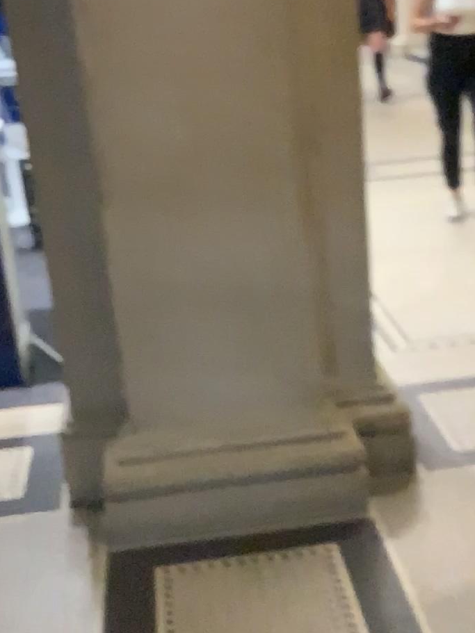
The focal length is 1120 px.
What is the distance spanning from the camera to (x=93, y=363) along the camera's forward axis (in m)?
3.14

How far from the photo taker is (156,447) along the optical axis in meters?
3.01

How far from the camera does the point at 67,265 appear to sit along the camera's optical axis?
3.10 metres

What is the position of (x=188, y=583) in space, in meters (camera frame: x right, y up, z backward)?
(-0.13, -0.67, -2.81)

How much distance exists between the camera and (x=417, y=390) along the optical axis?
392 centimetres

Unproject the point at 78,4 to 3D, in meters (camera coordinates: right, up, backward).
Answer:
(-0.39, 0.76, -2.81)

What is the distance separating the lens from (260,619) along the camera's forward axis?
2.61 m

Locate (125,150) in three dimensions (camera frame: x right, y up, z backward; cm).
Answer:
(-27, 40, -280)

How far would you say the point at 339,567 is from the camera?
2822 mm

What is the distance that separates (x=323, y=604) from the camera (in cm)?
266

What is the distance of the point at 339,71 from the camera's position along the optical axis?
2942 mm

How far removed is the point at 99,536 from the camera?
9.95 ft
